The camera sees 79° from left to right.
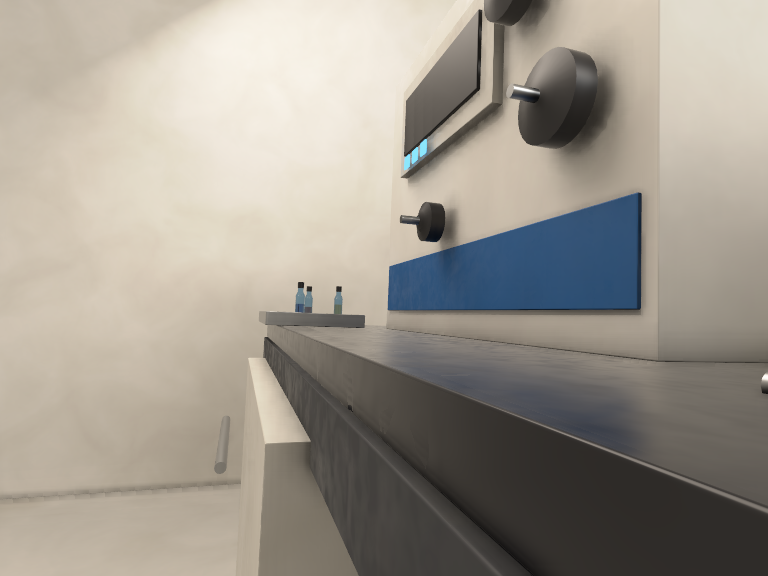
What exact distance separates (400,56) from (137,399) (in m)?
2.367

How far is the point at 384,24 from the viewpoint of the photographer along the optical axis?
2.729 meters

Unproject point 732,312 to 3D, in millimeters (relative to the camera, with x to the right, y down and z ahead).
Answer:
(358, 25, 475)

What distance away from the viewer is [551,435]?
14.5 centimetres

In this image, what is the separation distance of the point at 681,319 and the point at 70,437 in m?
2.535

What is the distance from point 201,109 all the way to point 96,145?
529mm

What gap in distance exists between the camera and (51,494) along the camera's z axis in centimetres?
212.7

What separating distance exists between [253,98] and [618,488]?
8.868ft

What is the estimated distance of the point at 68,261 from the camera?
2.191m

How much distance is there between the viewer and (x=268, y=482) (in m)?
0.504

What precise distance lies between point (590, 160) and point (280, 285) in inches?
82.49

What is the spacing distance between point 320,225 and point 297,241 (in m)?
0.157

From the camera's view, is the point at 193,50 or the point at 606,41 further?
the point at 193,50

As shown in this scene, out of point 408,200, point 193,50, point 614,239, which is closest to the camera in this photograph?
point 614,239

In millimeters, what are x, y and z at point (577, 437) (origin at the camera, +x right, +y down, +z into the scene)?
(56, 44, 135)

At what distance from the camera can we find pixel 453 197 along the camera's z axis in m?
0.901

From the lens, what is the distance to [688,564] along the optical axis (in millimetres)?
100

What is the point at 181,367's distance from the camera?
231.5 cm

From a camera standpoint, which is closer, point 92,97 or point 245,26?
point 92,97

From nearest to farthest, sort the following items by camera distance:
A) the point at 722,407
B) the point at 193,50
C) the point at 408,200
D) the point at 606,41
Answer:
the point at 722,407 → the point at 606,41 → the point at 408,200 → the point at 193,50

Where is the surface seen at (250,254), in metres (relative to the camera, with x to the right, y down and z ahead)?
(-0.703, -0.176, 2.440)

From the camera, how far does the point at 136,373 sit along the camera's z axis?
7.395 ft

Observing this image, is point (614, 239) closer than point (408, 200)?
Yes
